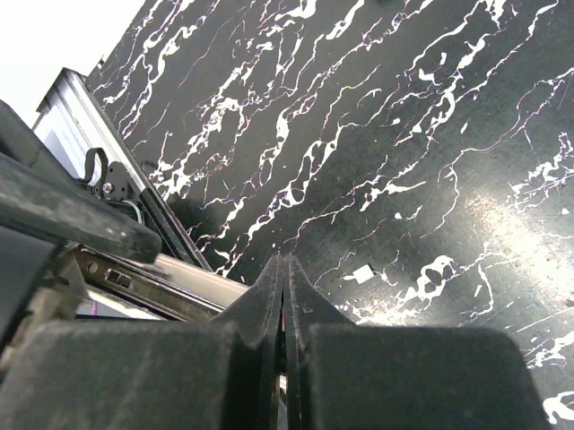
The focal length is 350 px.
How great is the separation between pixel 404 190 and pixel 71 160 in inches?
20.16

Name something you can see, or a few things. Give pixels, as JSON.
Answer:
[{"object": "stapler", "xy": [170, 268]}]

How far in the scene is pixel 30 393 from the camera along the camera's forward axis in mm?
30

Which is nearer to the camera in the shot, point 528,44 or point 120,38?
point 528,44

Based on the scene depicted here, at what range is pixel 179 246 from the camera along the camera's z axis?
439mm

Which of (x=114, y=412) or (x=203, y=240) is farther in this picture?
(x=203, y=240)

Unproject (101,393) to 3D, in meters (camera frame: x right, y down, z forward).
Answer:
(-0.016, 0.015, 0.030)

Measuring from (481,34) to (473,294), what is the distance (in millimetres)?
228

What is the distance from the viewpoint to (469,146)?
304 mm

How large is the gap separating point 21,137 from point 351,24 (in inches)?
13.91

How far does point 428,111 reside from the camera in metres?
0.322

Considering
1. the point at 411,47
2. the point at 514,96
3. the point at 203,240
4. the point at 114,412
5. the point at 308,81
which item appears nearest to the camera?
the point at 114,412

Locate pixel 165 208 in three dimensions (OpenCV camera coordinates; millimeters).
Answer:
(-158, -13, 456)

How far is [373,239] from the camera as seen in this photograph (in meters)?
0.335

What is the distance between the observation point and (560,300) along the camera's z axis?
0.877 ft

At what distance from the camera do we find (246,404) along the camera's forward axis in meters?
0.048

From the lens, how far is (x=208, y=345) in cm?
3.3

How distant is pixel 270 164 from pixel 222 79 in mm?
133
